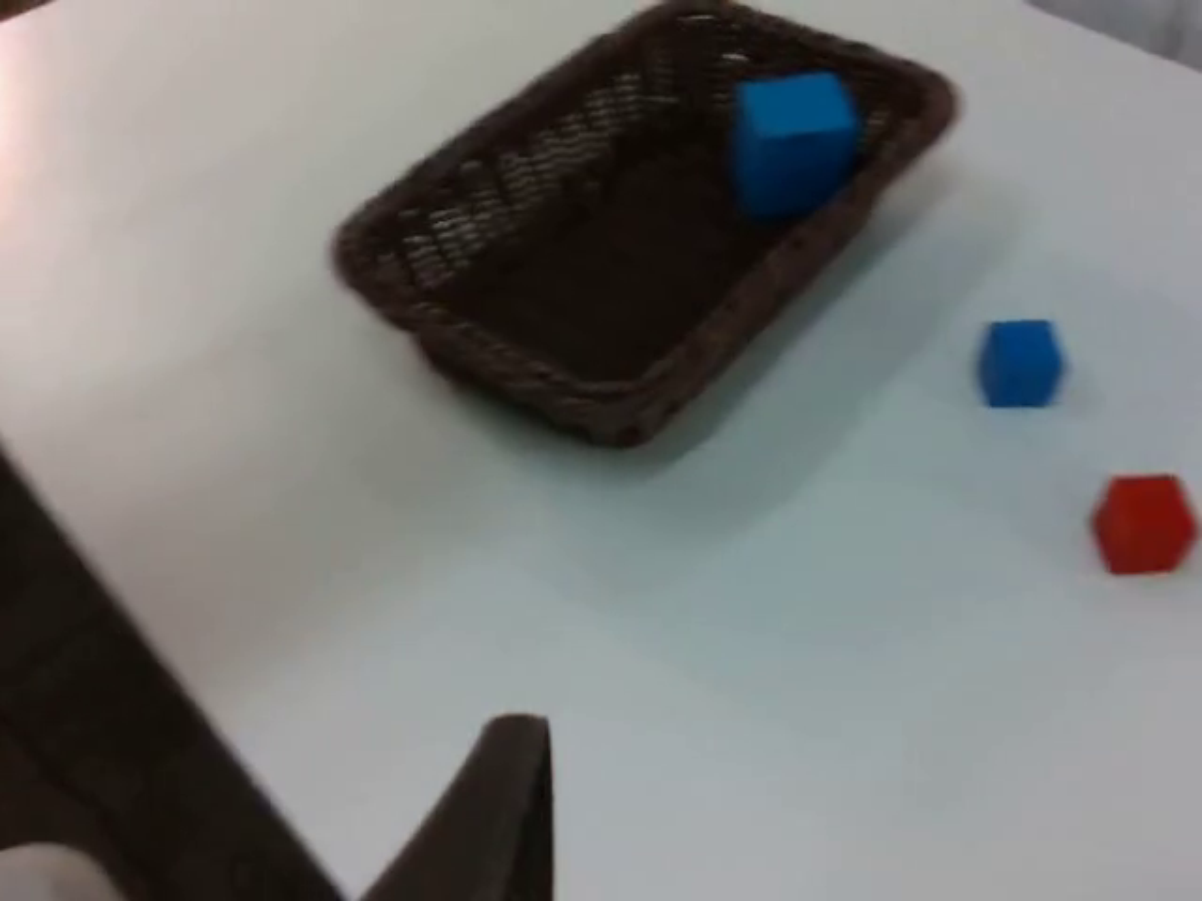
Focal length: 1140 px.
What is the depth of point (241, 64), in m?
0.777
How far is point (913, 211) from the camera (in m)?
0.631
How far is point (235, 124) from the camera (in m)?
0.728
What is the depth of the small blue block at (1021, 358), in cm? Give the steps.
True size: about 3.8 cm
Endpoints: (1021, 321), (1021, 406)
Apparent size = 406 - 321 = 85 px
Distance = focal length * true size / apparent size = 1140 * 3.8 / 85 = 51.0 cm
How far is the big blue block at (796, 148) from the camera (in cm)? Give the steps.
True size: about 7.0 cm
Endpoints: (796, 76), (796, 214)
Apparent size = 214 - 76 = 138 px
Distance = focal length * true size / apparent size = 1140 * 7.0 / 138 = 57.8 cm
